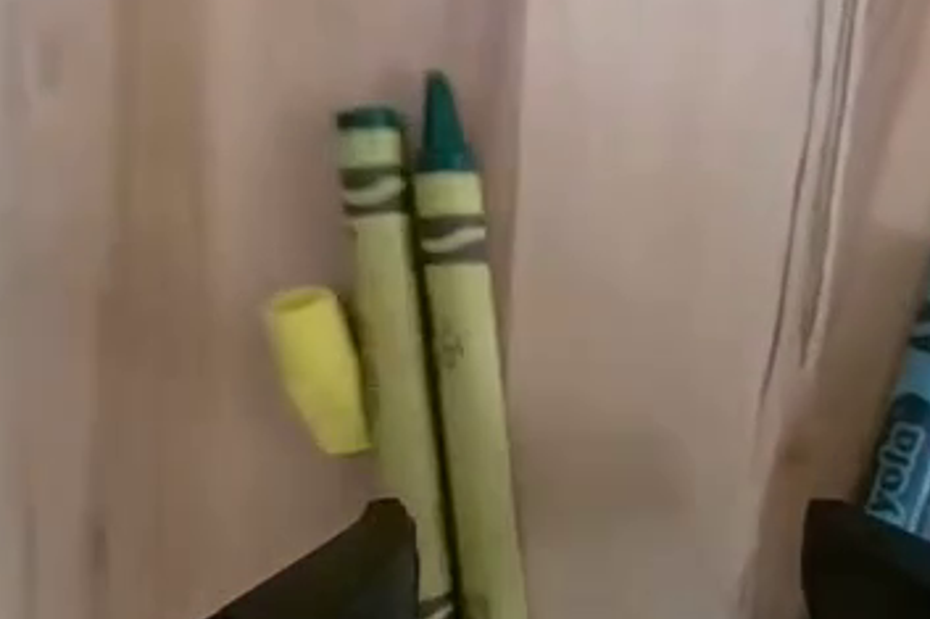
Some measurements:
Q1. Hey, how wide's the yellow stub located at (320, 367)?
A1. 10 millimetres.

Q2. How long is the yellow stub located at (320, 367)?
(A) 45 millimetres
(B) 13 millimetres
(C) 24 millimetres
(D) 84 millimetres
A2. C

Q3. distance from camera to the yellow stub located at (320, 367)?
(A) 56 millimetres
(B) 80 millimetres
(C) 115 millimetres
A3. C

